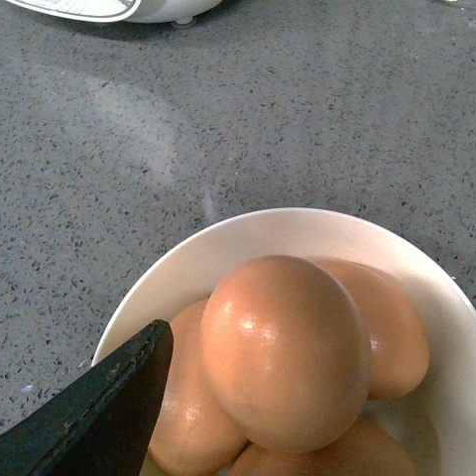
Input: What movement along the gripper's own three axes takes its tips to the white bowl at pixel x=461, y=338? Give it in centimeters. Just the number. Positive means right and down and forward.
Output: (+4.3, +1.5, +1.3)
Input: my fingertips and the topmost egg at pixel x=286, y=347: how far apart? Give it in centimeters. Just the number.
Output: 1.9
